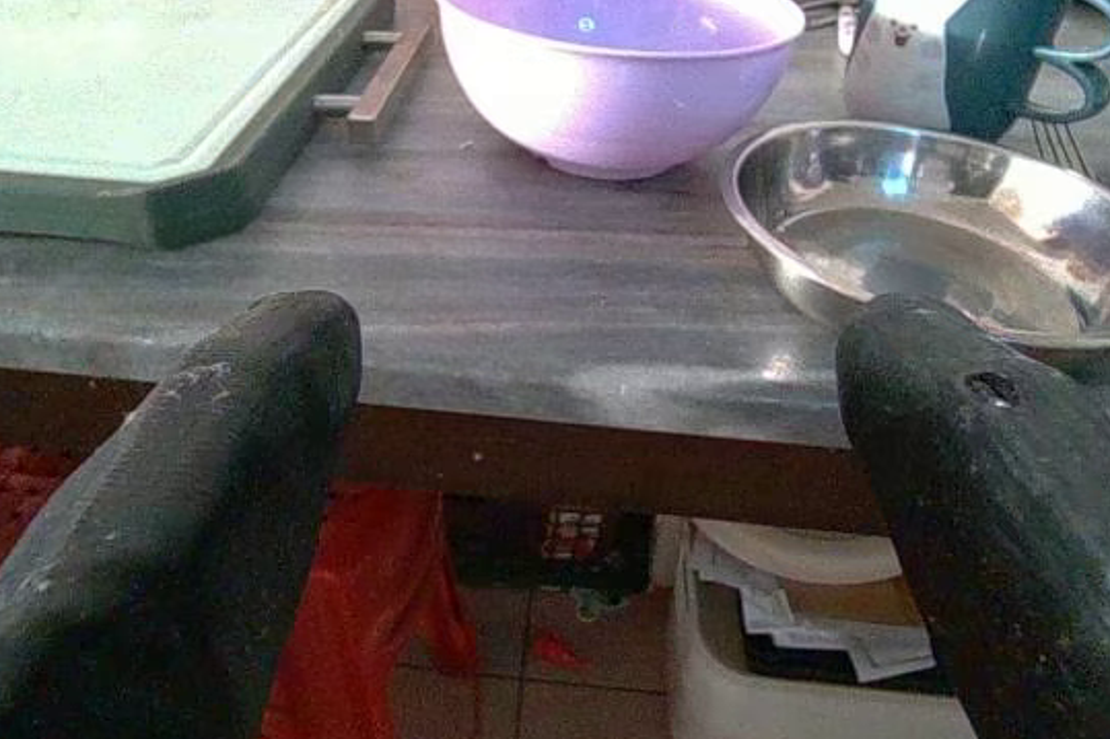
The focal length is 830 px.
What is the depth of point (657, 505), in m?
0.26
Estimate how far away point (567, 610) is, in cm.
95.2
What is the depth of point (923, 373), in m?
0.08
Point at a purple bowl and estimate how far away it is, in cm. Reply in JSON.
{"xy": [612, 56], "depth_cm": 26.4}
